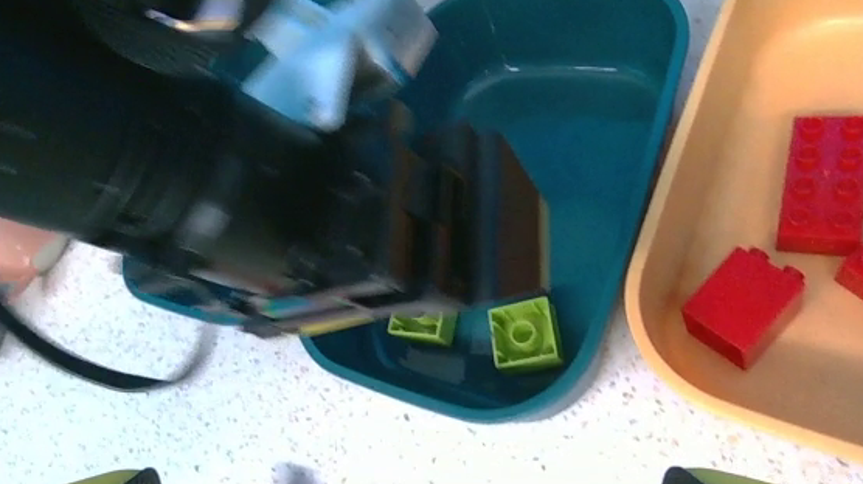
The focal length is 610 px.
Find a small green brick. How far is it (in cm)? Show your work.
Pixel: (525, 326)
Opposite edges: (493, 341), (557, 330)
Span in the image = √((557 - 493)² + (341 - 330)²) = 65 px
Actual span ≈ 3.3 cm
Depth = focal length × actual span / span in the image = 610 × 3.3 / 65 = 31.0 cm
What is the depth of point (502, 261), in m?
0.182
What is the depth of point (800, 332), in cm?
27.1
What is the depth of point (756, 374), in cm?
27.1
